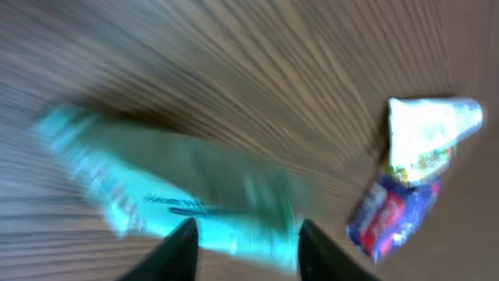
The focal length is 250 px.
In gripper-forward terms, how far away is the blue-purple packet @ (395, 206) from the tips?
19.7 cm
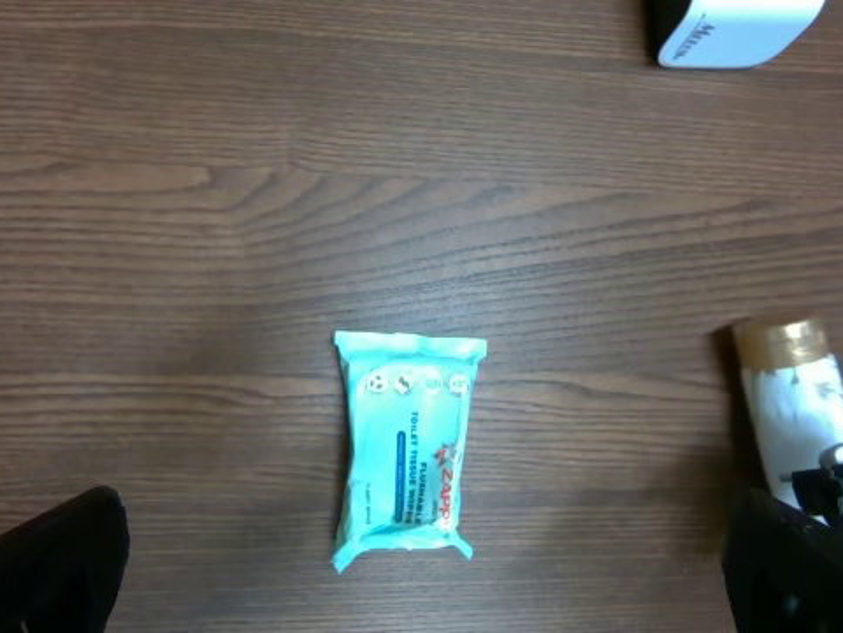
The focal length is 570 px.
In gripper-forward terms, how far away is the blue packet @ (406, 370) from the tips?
20.4 cm
